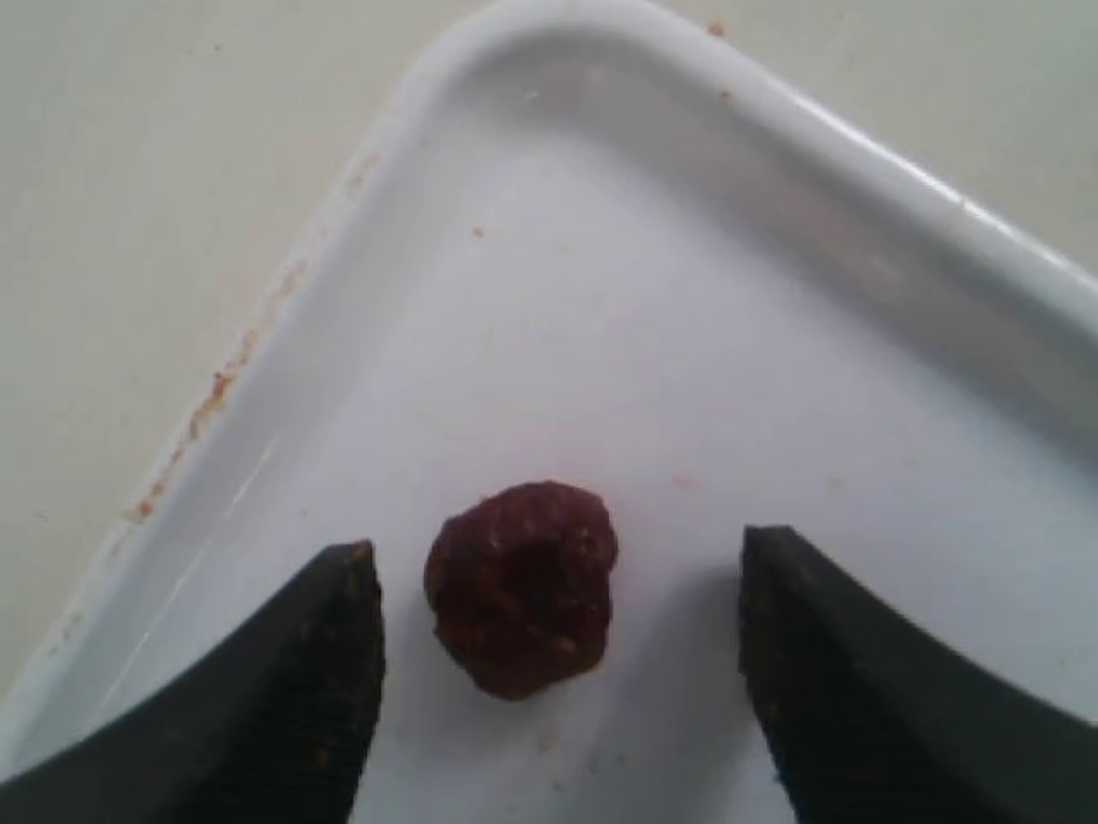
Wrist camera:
[request] Need depth of the loose date from the camera.
[reply] roughly 11.6 cm
[request] need width of the loose date
[reply] roughly 2.8 cm
